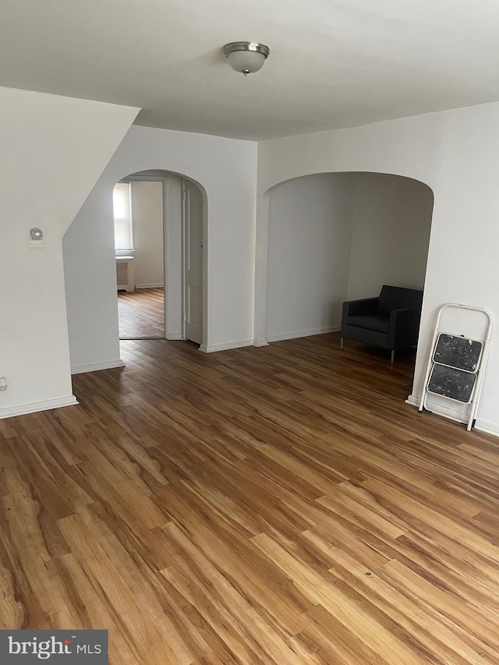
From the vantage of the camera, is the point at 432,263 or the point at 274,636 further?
the point at 432,263

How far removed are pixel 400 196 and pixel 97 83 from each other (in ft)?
14.2

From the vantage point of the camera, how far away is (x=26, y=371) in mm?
4055

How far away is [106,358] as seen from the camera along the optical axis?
209 inches

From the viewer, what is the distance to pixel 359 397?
15.1ft

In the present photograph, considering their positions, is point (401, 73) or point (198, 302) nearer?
point (401, 73)

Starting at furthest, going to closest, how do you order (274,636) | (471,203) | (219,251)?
(219,251)
(471,203)
(274,636)

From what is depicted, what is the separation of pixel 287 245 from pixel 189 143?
1.86 metres

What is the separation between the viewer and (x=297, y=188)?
630 cm

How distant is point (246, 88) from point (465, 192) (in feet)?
6.28

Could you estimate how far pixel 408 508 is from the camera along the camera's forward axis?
288cm

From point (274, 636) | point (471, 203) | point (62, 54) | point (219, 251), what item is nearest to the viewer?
point (274, 636)

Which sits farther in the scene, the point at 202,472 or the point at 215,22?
the point at 202,472

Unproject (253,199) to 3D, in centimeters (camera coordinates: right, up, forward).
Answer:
(5, 163, 598)

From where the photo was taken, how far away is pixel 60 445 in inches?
140

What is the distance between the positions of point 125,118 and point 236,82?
4.11 feet

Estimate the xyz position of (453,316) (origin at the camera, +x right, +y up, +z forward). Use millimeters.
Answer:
(1728, 132, 4109)

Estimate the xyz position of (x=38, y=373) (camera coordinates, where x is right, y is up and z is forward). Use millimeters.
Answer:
(-1794, -352, 4125)

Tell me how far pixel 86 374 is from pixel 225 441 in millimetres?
2135

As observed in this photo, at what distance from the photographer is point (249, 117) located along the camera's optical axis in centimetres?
432

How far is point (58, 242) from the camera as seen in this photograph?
4.03m

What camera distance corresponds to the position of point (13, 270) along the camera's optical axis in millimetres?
3850

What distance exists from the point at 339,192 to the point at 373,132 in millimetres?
2318
